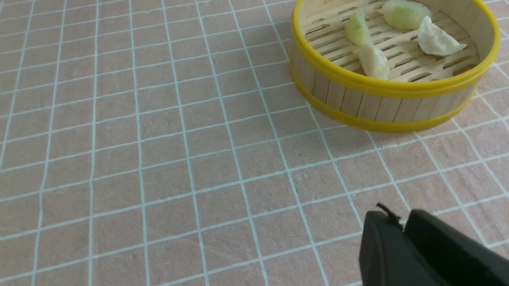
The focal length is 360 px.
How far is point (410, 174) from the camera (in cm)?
35.7
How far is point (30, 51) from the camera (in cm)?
48.2
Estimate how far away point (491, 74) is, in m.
0.438
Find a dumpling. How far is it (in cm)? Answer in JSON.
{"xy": [439, 44], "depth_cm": 39.8}
